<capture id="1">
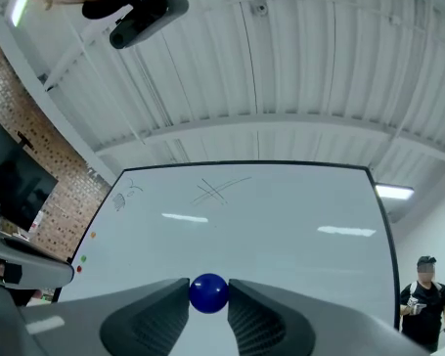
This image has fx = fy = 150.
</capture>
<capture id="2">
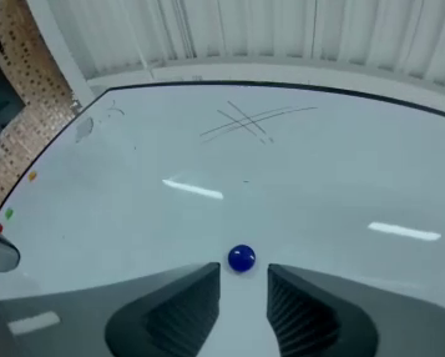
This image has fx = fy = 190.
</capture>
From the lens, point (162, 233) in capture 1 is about 44.0 cm away.
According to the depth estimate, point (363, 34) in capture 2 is 98.8 cm from the camera.
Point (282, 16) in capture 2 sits 112.8 cm from the camera.
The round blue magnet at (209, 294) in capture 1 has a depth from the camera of 8.2 cm.
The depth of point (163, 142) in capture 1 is 206.3 cm.
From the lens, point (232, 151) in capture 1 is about 211.1 cm away.
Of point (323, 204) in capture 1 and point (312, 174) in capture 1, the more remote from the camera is point (312, 174) in capture 1.
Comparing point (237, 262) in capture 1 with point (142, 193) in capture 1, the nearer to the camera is point (237, 262) in capture 1.
